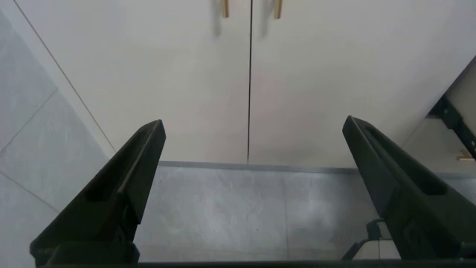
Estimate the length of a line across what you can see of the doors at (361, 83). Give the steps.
Actual size ~ 41.6 cm
Edge pixels: (251, 83), (451, 83)
Size in pixels = 451 - 251 = 200 px
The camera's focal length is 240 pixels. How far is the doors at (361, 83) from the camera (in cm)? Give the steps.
Depth = focal length * actual size / size in pixels = 240 * 41.6 / 200 = 49.9 cm
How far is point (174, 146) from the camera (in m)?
0.708
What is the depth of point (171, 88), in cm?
54.1
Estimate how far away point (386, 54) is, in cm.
45.4
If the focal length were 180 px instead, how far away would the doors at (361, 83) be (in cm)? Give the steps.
Depth = focal length * actual size / size in pixels = 180 * 41.6 / 200 = 37.4 cm
